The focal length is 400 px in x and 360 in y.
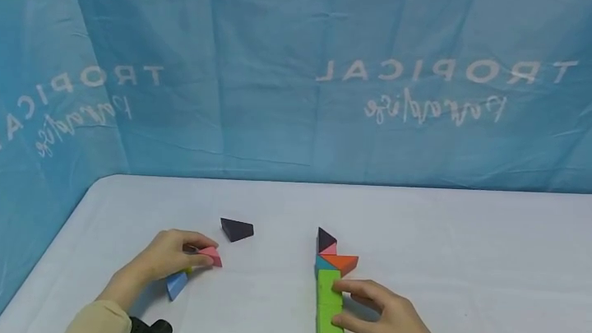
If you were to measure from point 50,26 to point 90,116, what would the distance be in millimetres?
170

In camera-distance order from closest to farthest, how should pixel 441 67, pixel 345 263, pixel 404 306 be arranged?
pixel 404 306 → pixel 345 263 → pixel 441 67

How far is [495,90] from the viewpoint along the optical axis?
67.9 centimetres

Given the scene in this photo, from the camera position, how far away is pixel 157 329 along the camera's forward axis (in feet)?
1.54

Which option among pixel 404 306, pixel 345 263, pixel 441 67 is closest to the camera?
pixel 404 306

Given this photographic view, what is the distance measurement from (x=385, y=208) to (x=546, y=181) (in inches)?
12.02

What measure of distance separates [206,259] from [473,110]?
503 millimetres

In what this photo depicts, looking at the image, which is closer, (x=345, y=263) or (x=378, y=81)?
(x=345, y=263)

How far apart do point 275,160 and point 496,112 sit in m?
0.37

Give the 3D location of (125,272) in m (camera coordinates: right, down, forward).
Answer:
(-0.219, 0.152, 0.479)

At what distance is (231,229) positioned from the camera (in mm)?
632

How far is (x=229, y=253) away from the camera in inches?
23.96

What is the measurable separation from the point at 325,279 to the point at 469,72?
41.9 centimetres

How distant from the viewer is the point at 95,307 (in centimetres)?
41.9

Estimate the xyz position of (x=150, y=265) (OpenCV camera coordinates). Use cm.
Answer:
(-18.9, 14.3, 48.8)

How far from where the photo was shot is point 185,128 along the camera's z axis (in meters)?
0.72

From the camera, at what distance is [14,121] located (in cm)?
50.6

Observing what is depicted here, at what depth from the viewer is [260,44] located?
25.17 inches

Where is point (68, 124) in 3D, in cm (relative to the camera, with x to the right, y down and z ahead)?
(-39.0, -8.2, 64.5)

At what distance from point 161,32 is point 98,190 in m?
0.35

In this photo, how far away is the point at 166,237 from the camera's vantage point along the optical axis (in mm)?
527

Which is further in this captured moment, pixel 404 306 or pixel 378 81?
pixel 378 81
